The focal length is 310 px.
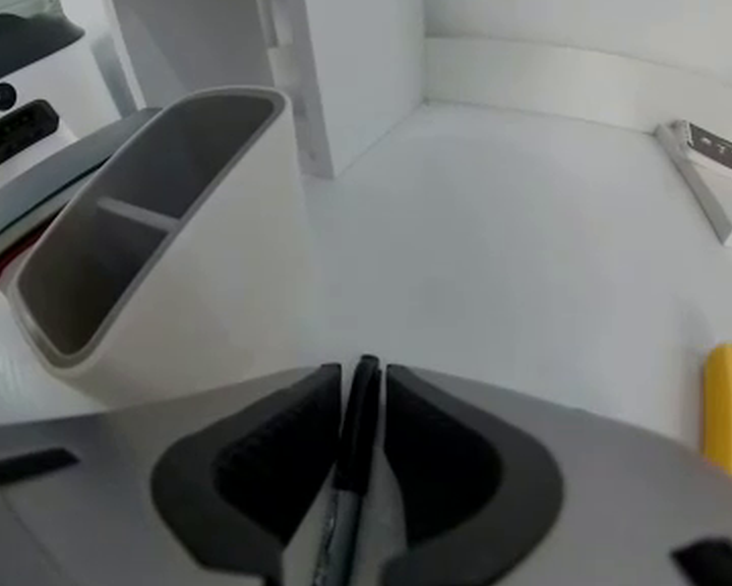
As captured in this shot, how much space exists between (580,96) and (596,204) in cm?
18.8

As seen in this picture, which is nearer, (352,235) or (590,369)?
(590,369)

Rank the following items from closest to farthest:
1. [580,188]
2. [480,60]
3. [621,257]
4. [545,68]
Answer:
[621,257] → [580,188] → [545,68] → [480,60]

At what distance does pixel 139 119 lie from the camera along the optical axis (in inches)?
9.18

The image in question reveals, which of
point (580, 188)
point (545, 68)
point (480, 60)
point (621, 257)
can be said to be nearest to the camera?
point (621, 257)

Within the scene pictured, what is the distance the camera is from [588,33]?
21.2 centimetres

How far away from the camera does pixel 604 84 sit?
9.16 inches

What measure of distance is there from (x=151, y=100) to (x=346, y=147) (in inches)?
10.81

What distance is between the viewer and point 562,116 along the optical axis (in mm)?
280

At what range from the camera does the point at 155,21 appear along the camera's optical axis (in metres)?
0.225

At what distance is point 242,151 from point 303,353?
91mm

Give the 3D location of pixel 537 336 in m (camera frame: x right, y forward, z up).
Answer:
(0.077, 0.132, -0.022)

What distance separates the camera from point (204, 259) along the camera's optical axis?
89 mm

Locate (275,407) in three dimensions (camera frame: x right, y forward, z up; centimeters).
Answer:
(-2.4, 8.2, -3.1)

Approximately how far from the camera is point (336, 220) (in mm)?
197

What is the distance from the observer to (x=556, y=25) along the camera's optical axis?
0.222m

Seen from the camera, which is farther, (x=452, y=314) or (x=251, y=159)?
(x=452, y=314)

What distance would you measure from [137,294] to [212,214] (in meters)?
0.032

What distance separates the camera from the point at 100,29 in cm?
52.8

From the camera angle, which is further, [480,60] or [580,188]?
[480,60]

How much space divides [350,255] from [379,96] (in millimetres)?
168

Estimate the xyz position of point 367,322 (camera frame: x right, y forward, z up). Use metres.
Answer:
(0.000, 0.148, -0.014)

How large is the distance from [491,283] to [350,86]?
17.5 centimetres
